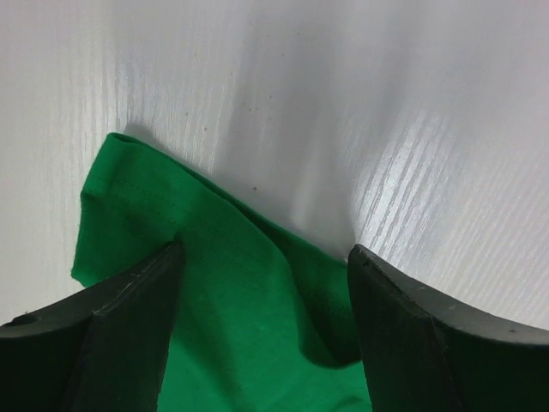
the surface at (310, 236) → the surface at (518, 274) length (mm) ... 89
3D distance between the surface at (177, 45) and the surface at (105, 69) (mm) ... 27
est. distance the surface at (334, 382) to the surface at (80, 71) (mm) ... 166
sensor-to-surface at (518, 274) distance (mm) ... 157
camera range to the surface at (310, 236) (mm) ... 150
